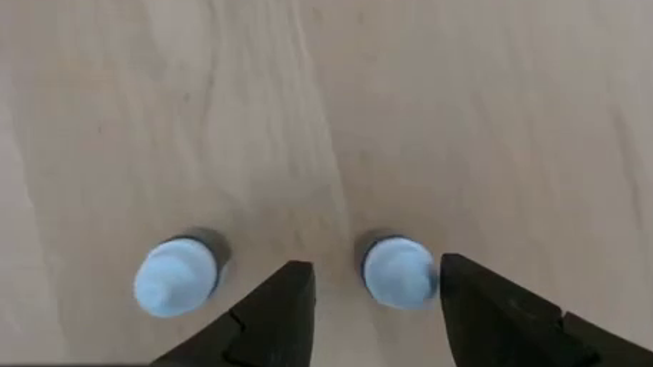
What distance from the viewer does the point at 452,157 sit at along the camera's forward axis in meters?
0.142

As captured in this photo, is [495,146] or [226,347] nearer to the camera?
[226,347]

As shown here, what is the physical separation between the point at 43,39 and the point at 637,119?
0.183 metres

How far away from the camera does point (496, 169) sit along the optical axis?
14.2cm

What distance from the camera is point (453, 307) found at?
9.4 cm

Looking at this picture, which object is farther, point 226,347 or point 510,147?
point 510,147

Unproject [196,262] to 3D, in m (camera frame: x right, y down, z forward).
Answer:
(-0.030, 0.018, 0.105)

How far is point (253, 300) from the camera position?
77mm

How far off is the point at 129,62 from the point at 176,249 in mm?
65

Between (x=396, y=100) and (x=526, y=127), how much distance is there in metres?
0.042

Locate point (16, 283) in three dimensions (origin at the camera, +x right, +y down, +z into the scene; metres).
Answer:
(-0.091, 0.030, 0.135)

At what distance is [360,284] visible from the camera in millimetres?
140

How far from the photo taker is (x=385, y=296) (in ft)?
0.350

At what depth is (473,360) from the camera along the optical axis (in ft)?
0.276

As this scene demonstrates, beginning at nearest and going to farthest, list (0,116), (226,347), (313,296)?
(226,347)
(313,296)
(0,116)

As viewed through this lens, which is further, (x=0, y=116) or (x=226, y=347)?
(x=0, y=116)

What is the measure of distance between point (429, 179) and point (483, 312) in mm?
67

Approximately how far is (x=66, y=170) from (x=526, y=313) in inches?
5.08

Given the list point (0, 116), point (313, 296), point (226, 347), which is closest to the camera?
point (226, 347)

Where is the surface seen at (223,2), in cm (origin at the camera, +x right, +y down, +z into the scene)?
(-3.1, -5.4, 13.9)

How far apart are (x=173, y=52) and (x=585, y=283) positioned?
0.145 meters

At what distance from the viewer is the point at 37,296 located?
0.135 meters

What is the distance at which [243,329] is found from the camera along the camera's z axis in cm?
6.6
